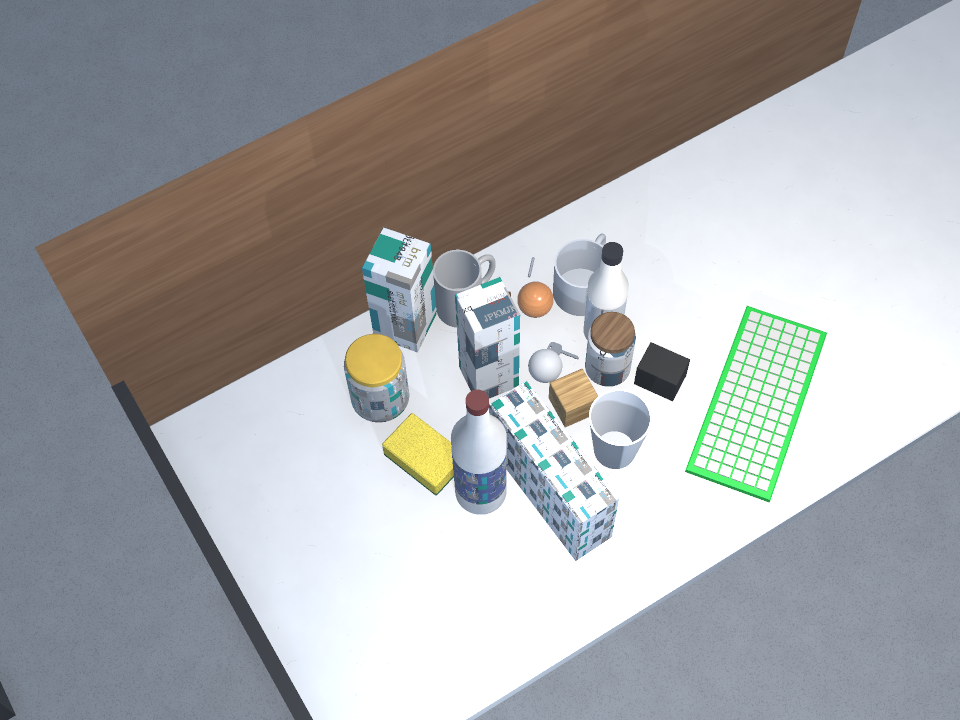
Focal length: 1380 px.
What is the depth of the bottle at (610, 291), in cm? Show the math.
Real size ≈ 5.8 cm
Edges: (587, 289), (627, 293)
Size in pixels = √((627 − 587)² + (293 − 289)²) = 40 px
Distance = focal length × real size / size in pixels = 1380 × 5.8 / 40 = 200.1 cm
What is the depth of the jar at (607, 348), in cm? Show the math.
Real size ≈ 6.7 cm
Edges: (587, 346), (633, 352)
Size in pixels = √((633 − 587)² + (352 − 346)²) = 46 px
Distance = focal length × real size / size in pixels = 1380 × 6.7 / 46 = 201.0 cm
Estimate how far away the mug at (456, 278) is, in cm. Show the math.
Real size ≈ 10.1 cm
Edges: (436, 308), (473, 255)
Size in pixels = √((473 − 436)² + (308 − 255)²) = 65 px
Distance = focal length × real size / size in pixels = 1380 × 10.1 / 65 = 214.4 cm
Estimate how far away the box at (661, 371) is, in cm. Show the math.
Real size ≈ 6.8 cm
Edges: (640, 362), (682, 381)
Size in pixels = √((682 − 640)² + (381 − 362)²) = 46 px
Distance = focal length × real size / size in pixels = 1380 × 6.8 / 46 = 204.0 cm
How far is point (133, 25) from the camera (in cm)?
349.7
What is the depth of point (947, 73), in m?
2.39
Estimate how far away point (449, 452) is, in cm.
202.4
